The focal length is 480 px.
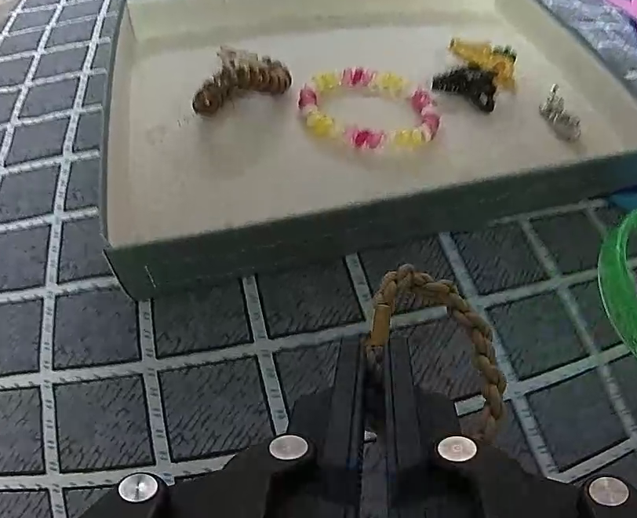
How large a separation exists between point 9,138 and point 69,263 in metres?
0.107

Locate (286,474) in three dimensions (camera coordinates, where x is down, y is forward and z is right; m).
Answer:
(0.035, 0.074, -0.006)

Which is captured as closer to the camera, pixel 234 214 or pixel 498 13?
pixel 234 214

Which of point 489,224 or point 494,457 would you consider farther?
point 489,224

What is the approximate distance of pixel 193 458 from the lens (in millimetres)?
150

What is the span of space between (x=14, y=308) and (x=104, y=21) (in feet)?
0.761

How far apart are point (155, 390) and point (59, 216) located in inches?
3.91

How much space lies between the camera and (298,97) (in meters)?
0.239

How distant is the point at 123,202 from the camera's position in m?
0.192

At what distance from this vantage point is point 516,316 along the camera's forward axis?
0.606ft

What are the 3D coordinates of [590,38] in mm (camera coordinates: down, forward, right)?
(-187, 333, 228)

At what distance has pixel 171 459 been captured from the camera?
0.490 feet

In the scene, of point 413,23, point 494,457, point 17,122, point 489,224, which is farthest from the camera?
point 413,23

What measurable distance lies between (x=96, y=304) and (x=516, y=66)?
28.8 cm

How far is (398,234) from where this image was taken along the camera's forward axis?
194 mm

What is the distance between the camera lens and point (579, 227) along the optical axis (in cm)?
21.3

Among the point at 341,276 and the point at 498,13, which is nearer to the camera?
the point at 341,276

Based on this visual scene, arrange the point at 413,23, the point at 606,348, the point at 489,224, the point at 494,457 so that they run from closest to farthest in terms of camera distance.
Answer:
1. the point at 494,457
2. the point at 606,348
3. the point at 489,224
4. the point at 413,23

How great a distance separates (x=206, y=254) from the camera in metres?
0.168

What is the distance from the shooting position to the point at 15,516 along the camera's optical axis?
0.426 feet

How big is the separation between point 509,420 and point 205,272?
124mm

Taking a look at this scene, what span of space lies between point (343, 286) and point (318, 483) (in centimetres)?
11.9

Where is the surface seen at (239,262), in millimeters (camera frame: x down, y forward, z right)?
(1, 177, -29)
